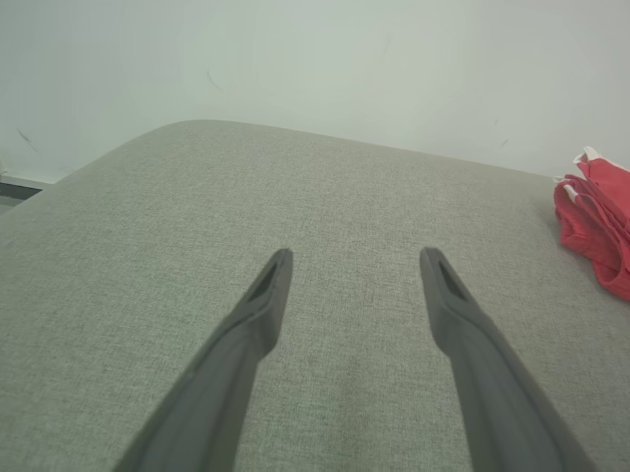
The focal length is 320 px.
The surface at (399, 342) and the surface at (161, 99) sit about 68.6cm from each other.
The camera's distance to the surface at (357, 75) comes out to 58.6cm.
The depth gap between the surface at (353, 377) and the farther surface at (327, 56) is 40.0cm.
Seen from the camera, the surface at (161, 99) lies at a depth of 67.1cm.
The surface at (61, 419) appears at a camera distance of 16.4cm.
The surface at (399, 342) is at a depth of 19.4cm.
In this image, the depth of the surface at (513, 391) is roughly 5.5cm.
